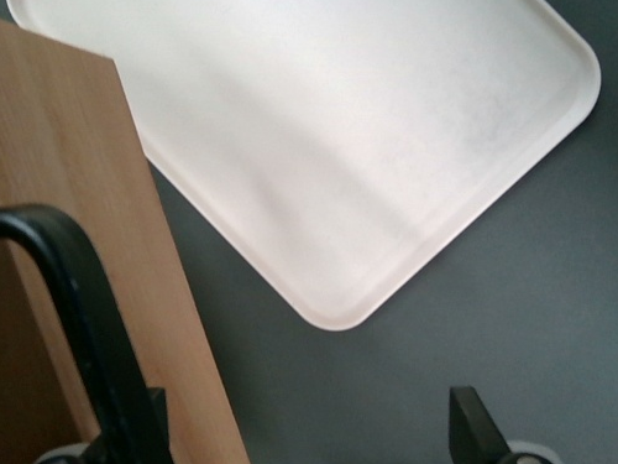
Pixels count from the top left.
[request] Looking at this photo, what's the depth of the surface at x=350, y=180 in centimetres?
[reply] 35.0cm or so.
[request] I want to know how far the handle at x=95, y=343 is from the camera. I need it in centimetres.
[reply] Maybe 10.7cm.
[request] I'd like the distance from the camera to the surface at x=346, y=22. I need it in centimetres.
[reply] 33.0cm, roughly.
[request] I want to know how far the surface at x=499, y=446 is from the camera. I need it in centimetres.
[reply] Close to 10.4cm.
